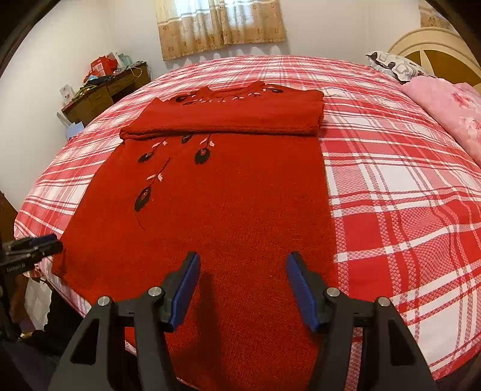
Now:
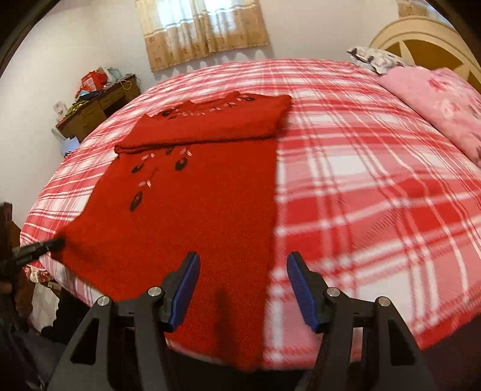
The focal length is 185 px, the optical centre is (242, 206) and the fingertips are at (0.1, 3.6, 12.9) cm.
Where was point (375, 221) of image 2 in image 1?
[434, 247]
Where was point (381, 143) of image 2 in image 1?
[421, 156]
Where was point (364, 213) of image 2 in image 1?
[423, 236]
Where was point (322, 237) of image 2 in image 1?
[387, 264]
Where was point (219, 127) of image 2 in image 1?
[243, 117]
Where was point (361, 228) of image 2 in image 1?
[422, 255]
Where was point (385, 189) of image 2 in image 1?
[437, 210]
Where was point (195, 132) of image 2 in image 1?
[216, 120]
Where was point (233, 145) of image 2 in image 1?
[262, 138]
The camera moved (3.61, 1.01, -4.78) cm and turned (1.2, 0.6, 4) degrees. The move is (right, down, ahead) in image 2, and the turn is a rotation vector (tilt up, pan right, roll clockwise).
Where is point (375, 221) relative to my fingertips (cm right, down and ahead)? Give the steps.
Same point in image 1: (434, 247)
Lens distortion: too large to triangulate
Estimated depth ≈ 13.5 cm
Right of the camera ≈ 12.1 cm
Down from the camera ≈ 1.3 cm
From the fingertips = (right, down, depth) − fingertips = (12.1, 1.3, 13.5) − (0.1, 3.6, 12.9) = (12.0, -2.3, 0.6) cm
Between the fingers? no
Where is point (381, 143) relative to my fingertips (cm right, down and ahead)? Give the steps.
Same point in image 1: (421, 156)
Lens distortion: too large to triangulate
Estimated depth ≈ 21.2 cm
Right of the camera ≈ 21.3 cm
Down from the camera ≈ -9.7 cm
From the fingertips = (right, down, depth) − fingertips = (21.3, -9.7, 21.2) − (0.1, 3.6, 12.9) = (21.2, -13.3, 8.3) cm
Between the fingers? no
